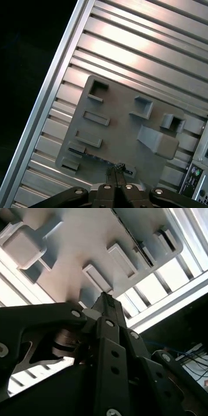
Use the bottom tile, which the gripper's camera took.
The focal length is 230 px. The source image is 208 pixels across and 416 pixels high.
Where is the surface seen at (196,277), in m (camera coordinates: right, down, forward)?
(0.148, -0.055, 0.371)

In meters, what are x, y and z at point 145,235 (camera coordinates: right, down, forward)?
(0.058, -0.109, 0.331)

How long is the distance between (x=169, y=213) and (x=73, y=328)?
27.4 centimetres

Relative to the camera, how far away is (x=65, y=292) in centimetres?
37.0

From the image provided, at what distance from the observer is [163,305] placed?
39.4 cm

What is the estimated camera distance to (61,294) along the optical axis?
1.221ft

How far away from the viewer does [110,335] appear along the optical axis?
4.54 inches

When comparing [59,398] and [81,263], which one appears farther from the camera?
[81,263]

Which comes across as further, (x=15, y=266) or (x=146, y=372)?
(x=15, y=266)

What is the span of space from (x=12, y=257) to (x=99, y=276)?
0.541ft

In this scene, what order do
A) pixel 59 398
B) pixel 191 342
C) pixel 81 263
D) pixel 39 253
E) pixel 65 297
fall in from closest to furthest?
pixel 59 398
pixel 39 253
pixel 81 263
pixel 65 297
pixel 191 342

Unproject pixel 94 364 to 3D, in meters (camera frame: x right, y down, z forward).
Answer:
(-0.004, 0.022, 0.092)

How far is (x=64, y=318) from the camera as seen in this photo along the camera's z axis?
4.37 inches

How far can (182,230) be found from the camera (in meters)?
0.334

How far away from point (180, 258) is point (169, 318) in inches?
40.30

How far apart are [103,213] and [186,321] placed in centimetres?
115.1

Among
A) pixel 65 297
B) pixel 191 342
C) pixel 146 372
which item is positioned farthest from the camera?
pixel 191 342

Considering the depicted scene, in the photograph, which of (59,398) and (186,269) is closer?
(59,398)

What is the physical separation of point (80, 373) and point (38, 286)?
30.6 centimetres

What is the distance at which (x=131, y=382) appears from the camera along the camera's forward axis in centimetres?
9.6

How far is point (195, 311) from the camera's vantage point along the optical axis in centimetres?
130.6

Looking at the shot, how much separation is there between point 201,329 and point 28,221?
1.110 metres

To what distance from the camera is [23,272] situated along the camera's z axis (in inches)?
12.25
